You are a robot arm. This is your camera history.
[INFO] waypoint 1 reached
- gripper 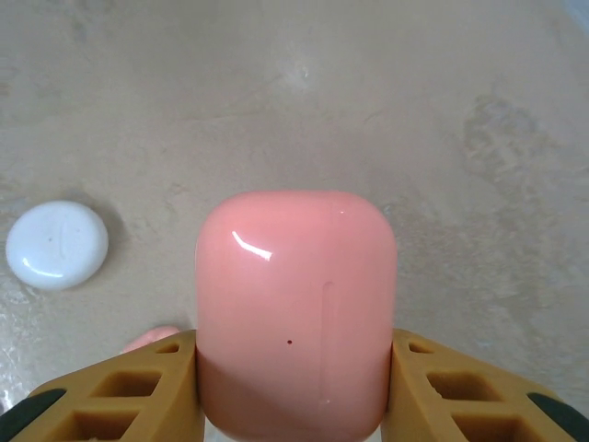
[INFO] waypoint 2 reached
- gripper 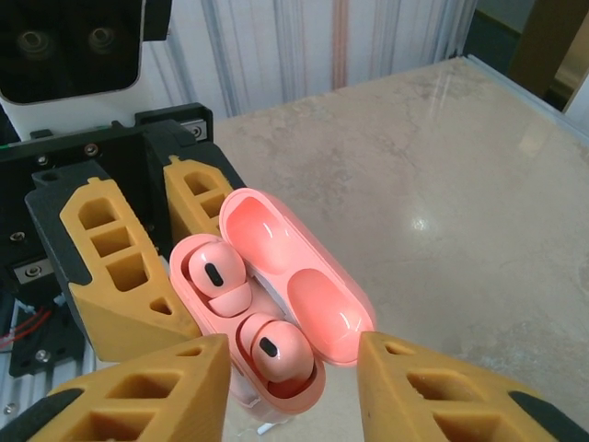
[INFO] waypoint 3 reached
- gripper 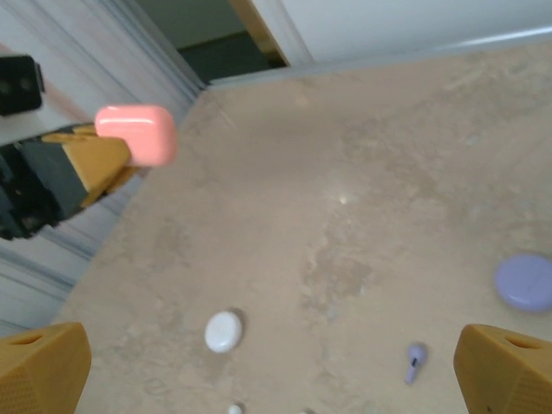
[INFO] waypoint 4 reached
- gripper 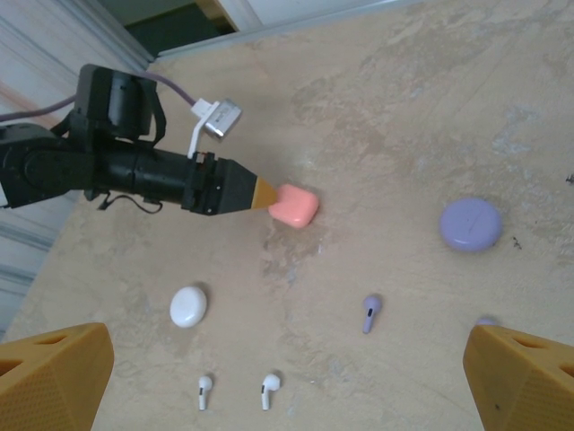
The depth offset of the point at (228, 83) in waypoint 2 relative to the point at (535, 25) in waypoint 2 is -861 mm.
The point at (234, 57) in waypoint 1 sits 267 mm from the camera.
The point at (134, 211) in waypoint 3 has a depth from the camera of 744 mm.
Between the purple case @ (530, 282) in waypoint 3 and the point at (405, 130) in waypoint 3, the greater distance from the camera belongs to the point at (405, 130) in waypoint 3.
